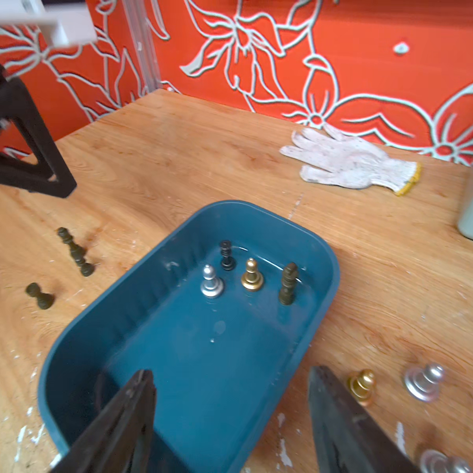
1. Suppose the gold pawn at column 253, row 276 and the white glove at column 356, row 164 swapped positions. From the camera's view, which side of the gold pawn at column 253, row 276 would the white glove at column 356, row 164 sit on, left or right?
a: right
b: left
b
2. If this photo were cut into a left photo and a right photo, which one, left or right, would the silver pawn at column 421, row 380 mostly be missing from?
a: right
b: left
b
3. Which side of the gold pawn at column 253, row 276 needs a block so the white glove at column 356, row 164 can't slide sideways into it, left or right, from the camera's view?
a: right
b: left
a
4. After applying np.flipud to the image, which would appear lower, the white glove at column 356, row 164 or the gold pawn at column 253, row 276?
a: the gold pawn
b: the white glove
b
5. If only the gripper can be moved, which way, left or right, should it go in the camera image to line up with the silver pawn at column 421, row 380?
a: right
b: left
a
